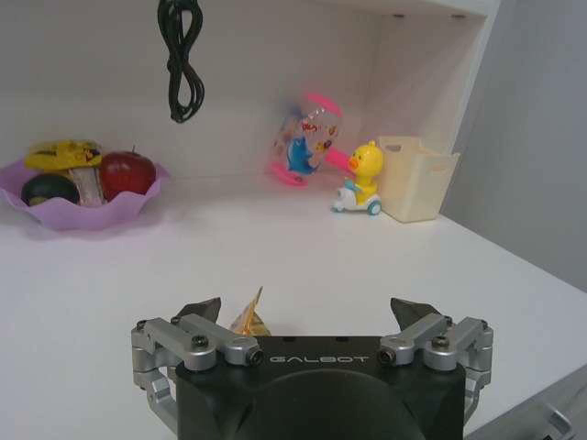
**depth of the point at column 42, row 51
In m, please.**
Approximately 0.511 m.

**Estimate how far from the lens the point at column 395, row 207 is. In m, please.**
It's roughly 0.615 m from the lens.

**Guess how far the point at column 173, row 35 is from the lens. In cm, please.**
Maybe 36.2 cm.

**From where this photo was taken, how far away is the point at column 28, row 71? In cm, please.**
The camera is 51.2 cm from the point at column 28, row 71.

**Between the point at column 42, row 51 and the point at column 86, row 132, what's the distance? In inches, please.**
4.8 in or so.

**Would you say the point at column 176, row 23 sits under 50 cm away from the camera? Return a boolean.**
True

